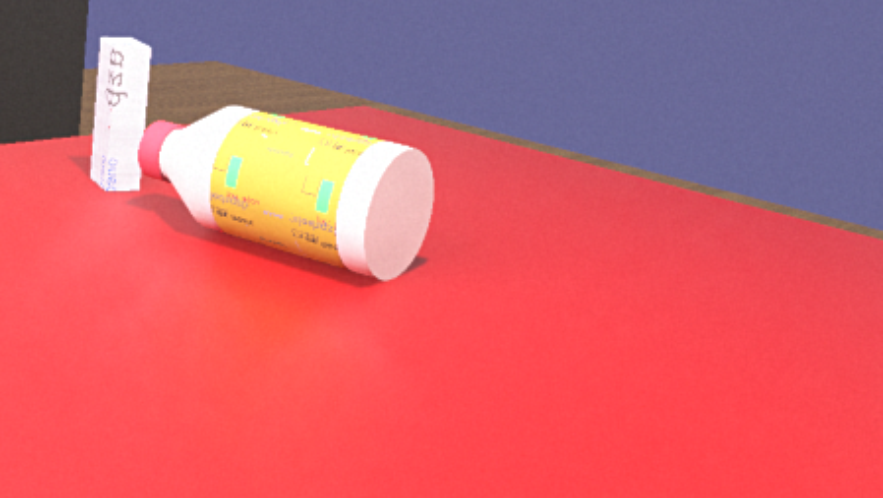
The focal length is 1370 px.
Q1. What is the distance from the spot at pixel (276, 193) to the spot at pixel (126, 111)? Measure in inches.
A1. 5.3 inches

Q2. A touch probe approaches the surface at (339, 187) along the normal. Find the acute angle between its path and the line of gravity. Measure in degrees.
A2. 65°

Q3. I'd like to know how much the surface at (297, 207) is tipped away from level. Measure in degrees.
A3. 89°

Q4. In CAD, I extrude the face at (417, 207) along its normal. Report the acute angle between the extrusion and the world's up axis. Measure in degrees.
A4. 90°

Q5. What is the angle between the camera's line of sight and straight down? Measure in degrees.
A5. 74°

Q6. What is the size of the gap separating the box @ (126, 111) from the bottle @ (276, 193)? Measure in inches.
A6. 1.0 inches

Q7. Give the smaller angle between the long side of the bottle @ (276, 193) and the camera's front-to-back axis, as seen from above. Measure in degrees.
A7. 63°

